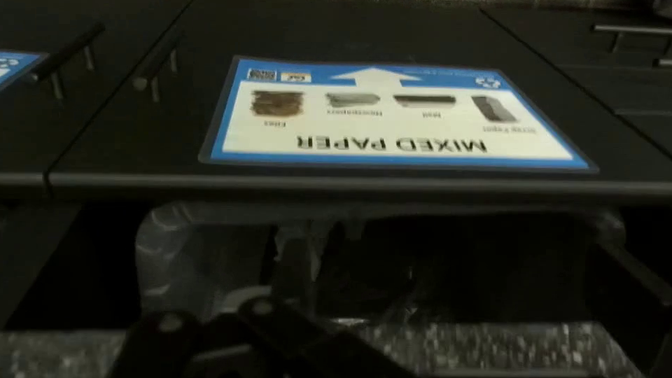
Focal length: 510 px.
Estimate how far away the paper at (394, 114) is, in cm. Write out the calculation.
Physical span ≈ 28.2 cm
Edge pixels: (222, 109), (545, 120)
Span in the image = √((545 − 222)² + (120 − 109)²) = 323 px
Distance from the camera = focal length × physical span ÷ span in the image = 510 × 28.2 ÷ 323 = 44.5 cm
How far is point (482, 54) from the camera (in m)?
0.620
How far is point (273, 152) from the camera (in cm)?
37.1
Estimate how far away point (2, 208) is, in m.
0.333
